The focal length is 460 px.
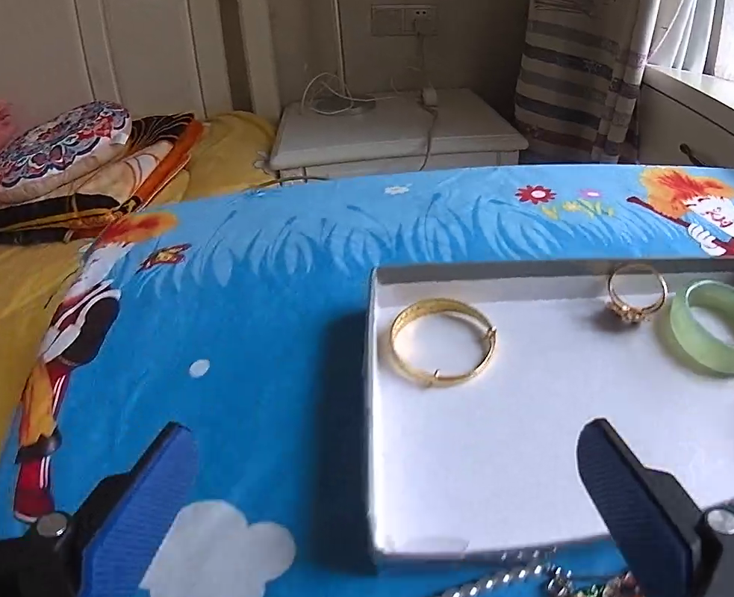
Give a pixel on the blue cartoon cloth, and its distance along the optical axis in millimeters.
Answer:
(255,283), 320 millimeters

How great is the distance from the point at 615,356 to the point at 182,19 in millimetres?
1186

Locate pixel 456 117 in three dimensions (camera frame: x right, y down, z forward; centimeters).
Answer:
(19.8, -40.6, 96.6)

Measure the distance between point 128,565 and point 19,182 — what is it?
3.023ft

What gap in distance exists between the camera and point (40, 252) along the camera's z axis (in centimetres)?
71.0

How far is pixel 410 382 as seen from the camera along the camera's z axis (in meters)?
0.241

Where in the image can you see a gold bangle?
(443, 343)

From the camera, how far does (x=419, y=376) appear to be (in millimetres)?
238

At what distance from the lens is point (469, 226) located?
357mm

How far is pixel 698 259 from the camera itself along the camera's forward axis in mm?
261

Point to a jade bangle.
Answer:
(718, 328)

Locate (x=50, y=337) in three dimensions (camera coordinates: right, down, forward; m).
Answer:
(-0.241, 0.029, 0.289)

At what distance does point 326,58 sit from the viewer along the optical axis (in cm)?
107.4

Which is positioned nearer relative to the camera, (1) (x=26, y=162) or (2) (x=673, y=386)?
(2) (x=673, y=386)

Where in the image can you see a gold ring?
[636,294]

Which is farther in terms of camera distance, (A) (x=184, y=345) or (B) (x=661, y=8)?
(B) (x=661, y=8)

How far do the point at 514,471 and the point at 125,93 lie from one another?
4.184 ft

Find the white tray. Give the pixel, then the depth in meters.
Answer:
(427, 479), 0.198 meters

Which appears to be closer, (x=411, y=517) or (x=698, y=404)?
(x=411, y=517)

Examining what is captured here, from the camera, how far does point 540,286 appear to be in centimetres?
27.6

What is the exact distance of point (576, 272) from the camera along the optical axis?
0.271m

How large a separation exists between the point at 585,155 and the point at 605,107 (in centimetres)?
16.7
